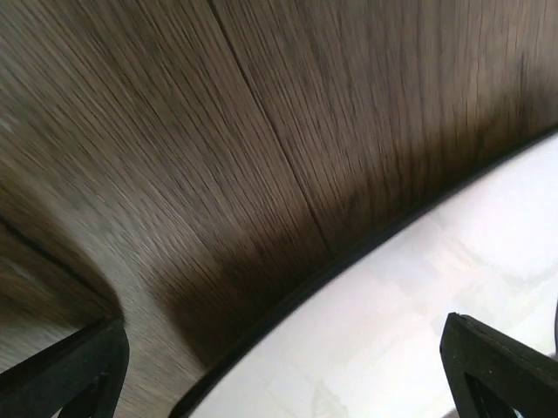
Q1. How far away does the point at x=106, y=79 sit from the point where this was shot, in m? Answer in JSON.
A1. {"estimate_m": 0.068}

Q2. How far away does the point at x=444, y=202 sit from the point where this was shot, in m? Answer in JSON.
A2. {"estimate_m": 0.122}

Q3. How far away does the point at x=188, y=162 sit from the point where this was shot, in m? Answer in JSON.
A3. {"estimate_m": 0.085}

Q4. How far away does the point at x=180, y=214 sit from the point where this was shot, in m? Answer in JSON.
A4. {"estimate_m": 0.090}

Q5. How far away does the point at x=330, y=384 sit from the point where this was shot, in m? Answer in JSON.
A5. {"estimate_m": 0.156}

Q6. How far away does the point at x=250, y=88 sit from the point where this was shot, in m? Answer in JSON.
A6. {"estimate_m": 0.083}

